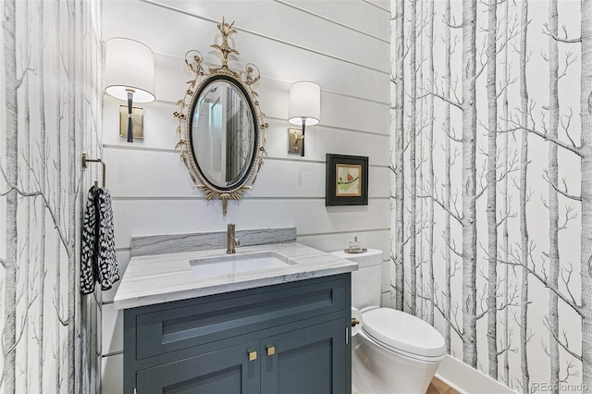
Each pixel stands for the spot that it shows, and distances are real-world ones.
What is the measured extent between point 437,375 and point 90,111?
2.37 m

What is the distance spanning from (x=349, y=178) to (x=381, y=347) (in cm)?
107

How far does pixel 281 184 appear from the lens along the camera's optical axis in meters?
1.82

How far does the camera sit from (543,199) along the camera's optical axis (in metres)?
1.44

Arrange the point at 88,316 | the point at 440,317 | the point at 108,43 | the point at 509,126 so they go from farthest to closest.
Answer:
the point at 440,317
the point at 509,126
the point at 108,43
the point at 88,316

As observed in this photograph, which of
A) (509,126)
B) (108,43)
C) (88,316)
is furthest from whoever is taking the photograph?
(509,126)

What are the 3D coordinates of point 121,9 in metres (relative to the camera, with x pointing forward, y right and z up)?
(1.39, -0.82, 0.89)

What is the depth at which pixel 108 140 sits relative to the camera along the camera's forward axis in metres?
1.37

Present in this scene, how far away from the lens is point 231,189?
1.64 meters

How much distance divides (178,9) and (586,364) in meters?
2.55

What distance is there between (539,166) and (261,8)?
5.70 ft

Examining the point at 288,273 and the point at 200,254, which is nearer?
the point at 288,273

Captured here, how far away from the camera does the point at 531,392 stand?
58.4 inches

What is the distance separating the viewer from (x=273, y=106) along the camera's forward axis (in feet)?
5.86

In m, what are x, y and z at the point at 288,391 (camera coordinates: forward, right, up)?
(1.18, -0.03, -0.78)

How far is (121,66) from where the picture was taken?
1.26 m

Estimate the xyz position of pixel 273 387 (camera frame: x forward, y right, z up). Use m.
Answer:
(1.14, -0.09, -0.74)

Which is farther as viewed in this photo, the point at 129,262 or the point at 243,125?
the point at 243,125

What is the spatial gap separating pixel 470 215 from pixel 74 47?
1.95 meters

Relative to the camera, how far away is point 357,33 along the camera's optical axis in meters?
2.13

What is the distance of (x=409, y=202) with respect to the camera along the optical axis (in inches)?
84.5

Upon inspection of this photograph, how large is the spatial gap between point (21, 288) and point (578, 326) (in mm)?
1950

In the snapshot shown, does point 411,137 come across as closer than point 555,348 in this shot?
No
